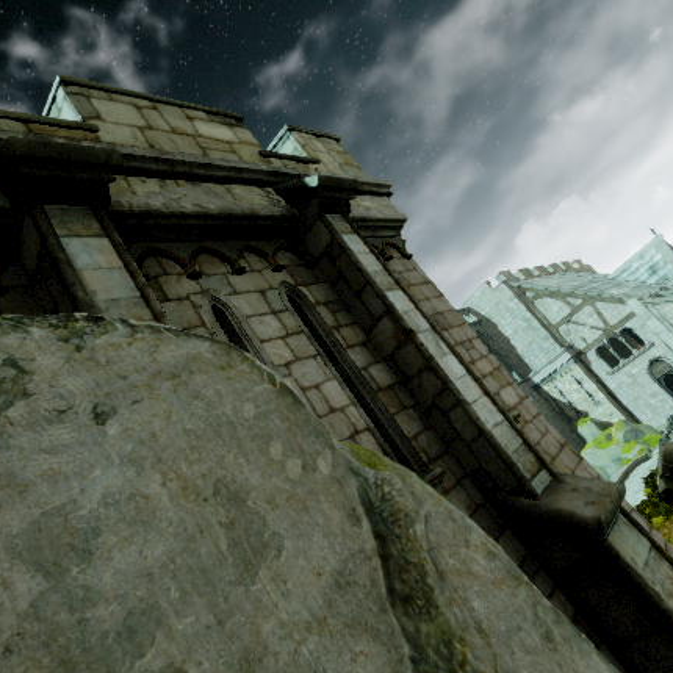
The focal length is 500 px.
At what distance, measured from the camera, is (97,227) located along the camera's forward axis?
12.9 ft

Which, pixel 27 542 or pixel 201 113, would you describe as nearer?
pixel 27 542

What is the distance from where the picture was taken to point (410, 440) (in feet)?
16.4

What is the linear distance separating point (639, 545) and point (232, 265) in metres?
4.72

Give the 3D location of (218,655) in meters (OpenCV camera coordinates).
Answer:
(-0.31, 0.85, 1.40)

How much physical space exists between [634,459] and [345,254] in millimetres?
26452

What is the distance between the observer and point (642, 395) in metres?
31.0

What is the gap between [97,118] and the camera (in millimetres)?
5231

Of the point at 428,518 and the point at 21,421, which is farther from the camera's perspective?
the point at 428,518

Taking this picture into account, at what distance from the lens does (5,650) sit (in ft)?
3.94

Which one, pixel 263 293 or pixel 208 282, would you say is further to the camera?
pixel 263 293

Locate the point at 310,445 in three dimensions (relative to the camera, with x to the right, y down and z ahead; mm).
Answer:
(-99, 436, 2055)

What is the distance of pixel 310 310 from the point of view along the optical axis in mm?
5487

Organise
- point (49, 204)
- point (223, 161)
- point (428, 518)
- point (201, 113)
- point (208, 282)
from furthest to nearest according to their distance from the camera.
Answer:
point (201, 113), point (223, 161), point (208, 282), point (49, 204), point (428, 518)

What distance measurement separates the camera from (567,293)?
32.8m

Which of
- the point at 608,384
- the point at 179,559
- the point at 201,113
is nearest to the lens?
the point at 179,559

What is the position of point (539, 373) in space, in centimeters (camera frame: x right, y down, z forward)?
(1401, 249, 3395)

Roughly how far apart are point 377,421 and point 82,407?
369cm

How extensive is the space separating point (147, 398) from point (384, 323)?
3958 mm

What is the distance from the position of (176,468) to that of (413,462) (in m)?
3.55

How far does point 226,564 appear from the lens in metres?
1.56

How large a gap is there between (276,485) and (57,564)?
2.30ft

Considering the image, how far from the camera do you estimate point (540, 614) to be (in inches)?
81.9
